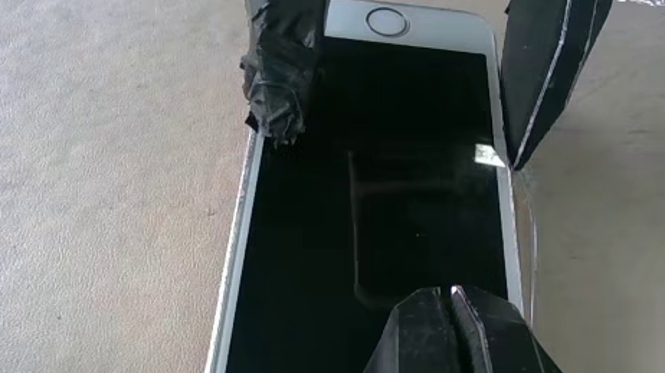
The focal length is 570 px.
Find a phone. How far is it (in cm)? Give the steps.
Location: (386, 203)
Edges: (232, 233), (520, 285)
Apparent span = sqrt((520 - 232)^2 + (285 - 233)^2) = 293 px
Physical span ≈ 6.0 cm
Depth = focal length * physical span / apparent span = 570 * 6.0 / 293 = 11.7 cm
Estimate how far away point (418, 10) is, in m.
0.157
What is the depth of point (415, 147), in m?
0.132
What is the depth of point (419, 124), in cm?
13.5
